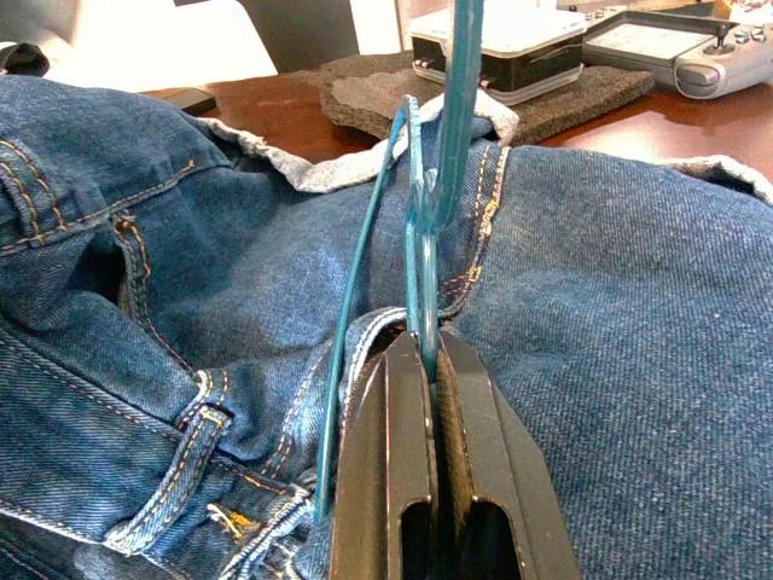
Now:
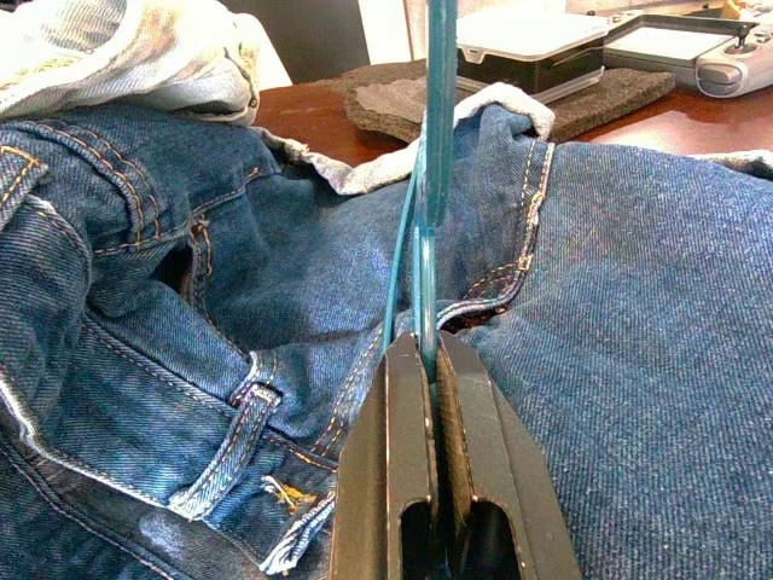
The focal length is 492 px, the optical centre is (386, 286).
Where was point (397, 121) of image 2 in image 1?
[372, 117]
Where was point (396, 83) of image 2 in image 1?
[374, 77]
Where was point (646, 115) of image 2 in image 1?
[624, 115]
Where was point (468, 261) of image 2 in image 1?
hidden
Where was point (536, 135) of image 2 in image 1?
[497, 139]
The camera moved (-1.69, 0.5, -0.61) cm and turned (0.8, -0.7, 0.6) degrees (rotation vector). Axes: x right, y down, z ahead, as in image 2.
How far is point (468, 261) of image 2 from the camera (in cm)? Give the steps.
Match in image 1: hidden, so can't triangulate
Depth by eye ≈ 17.5 cm
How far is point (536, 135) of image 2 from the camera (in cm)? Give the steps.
Match in image 1: (497, 139)
Lens distortion: small
Without the rotation = (497, 139) rotated by (-0.8, 0.7, -0.6) degrees = (501, 145)
Parallax in x = 501 − 536 = -35 px
Pixels from centre = 501 − 386 = 115 px
Depth = (focal length × move right − pixels from centre × move ahead) / parallax = (492 × (-1.69) − 115 × (-0.61)) / (-35) = (-831.48 − (-70.15)) / (-35) = -761.33 / (-35) = 21.8 cm
